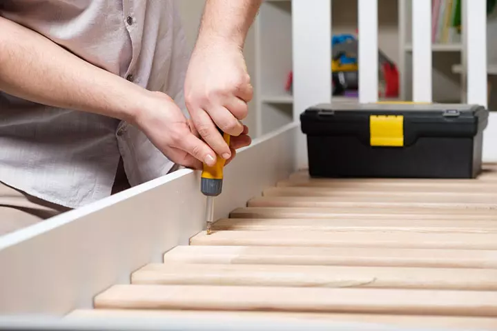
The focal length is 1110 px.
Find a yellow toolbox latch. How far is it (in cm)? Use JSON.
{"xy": [386, 130], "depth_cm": 199.4}
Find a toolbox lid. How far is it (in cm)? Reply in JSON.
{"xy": [394, 120], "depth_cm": 198.8}
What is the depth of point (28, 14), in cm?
161.1
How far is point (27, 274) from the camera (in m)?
1.193
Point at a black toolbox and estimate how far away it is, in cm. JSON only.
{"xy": [394, 139], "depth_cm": 198.7}
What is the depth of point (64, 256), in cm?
124.5
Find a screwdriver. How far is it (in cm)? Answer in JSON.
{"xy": [212, 183], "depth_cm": 153.0}
